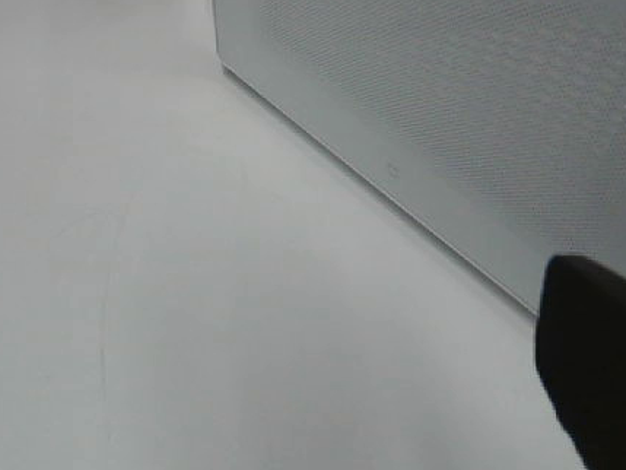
1. depth from camera for the surface at column 418, row 441
Give it in centimeters. A rough figure will do. Just the number.
38
2. In terms of depth, which comes first from the camera: the surface at column 200, row 279 or the surface at column 467, row 148?
surface at column 467, row 148
3. distance from camera to the surface at column 199, row 117, in centimeters? A rough figure will do. Just the number.
52
4. Given the surface at column 555, row 136 and the surface at column 34, row 405, return the one closer to the camera.
surface at column 555, row 136
5. Compute the depth of the surface at column 323, row 45 in camera coordinates. Give it in centimeters. A rough figure will do. Just the number.
42
6. Say how far the surface at column 467, row 148 is from the surface at column 555, row 136. Give it in centimeters. A rough figure will do. Just the number.
6
